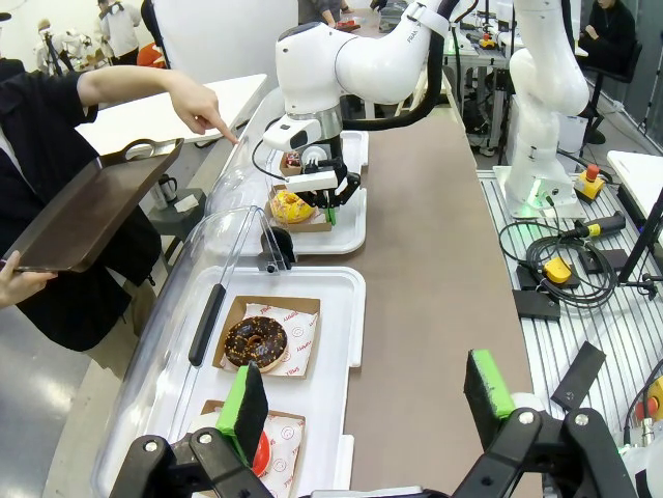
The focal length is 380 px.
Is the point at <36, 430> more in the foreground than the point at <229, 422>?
No.

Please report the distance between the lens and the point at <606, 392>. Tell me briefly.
The depth of the point at <606, 392> is 21.3 inches.

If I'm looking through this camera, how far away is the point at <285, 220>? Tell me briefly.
In this image, the depth of the point at <285, 220> is roughly 28.6 inches.

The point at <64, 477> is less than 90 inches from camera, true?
Yes.

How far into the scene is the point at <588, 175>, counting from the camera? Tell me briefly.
The depth of the point at <588, 175> is 34.3 inches.

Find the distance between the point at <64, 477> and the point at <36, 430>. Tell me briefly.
distance from the point at <64, 477> to the point at <36, 430> is roughly 13.6 inches

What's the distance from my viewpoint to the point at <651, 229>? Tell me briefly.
The point at <651, 229> has a depth from the camera of 19.8 inches.

